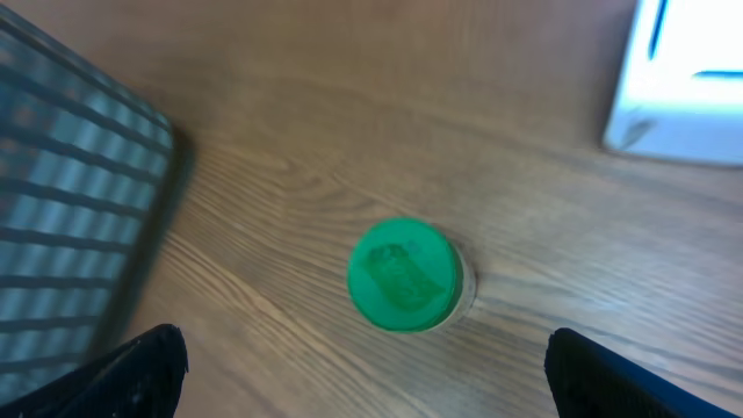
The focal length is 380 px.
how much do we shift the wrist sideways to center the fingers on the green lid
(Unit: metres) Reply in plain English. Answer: Around 0.019 metres to the right.
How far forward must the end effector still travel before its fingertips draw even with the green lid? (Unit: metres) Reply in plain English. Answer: Something like 0.110 metres.
